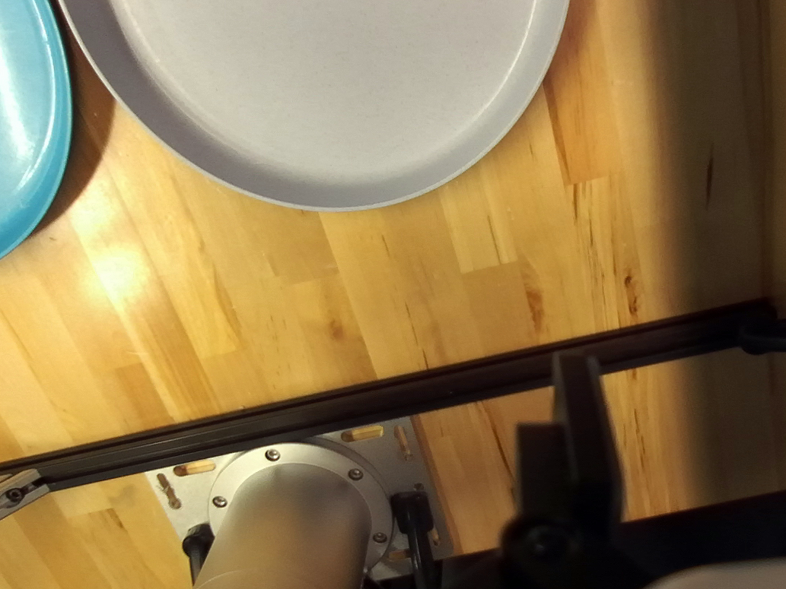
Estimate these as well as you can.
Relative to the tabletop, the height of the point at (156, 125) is two centimetres.
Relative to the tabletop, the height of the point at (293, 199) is two centimetres.
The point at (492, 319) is zero centimetres above the tabletop.
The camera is forty-six centimetres above the tabletop.
